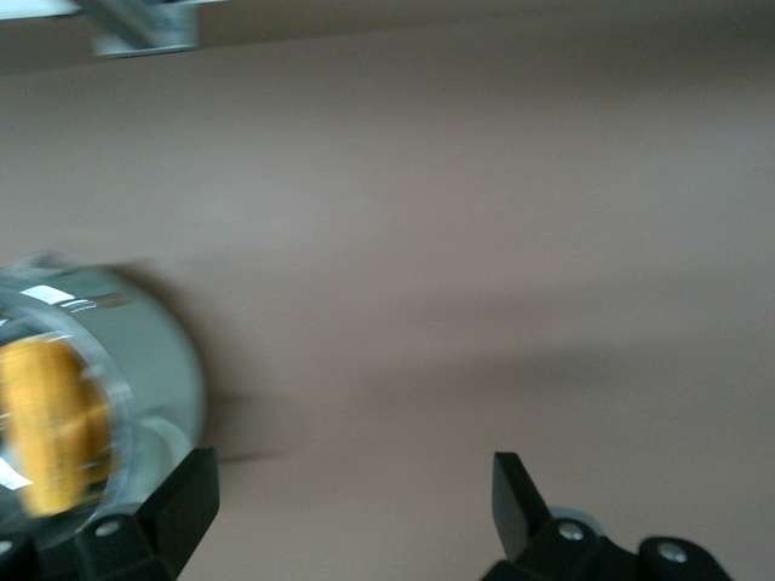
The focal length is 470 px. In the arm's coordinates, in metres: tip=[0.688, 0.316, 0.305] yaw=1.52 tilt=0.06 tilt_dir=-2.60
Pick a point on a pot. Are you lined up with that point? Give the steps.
Pot: at (145, 363)
Going straight down, the gripper lands at: (387, 332)
Offset right in the picture ≈ -0.192 m
Offset up in the picture ≈ -0.009 m
Picture right, in the arm's axes = (cos(yaw), sin(yaw)) = (cos(1.52), sin(1.52)) = (0.051, 0.999)
Picture up, in the arm's axes = (-sin(yaw), cos(yaw)) = (-0.999, 0.051)
Move = offset right · picture right + offset up · picture up = -0.192 · (0.051, 0.999) + (-0.009) · (-0.999, 0.051) = (-0.001, -0.192) m
New position = tip + move = (0.688, 0.316) + (-0.001, -0.192) = (0.687, 0.124) m
Distance to move = √((-0.001)² + (-0.192)²) = 0.192 m
Lined up (within 0.02 m)? 0.192 ≥ 0.02, so no
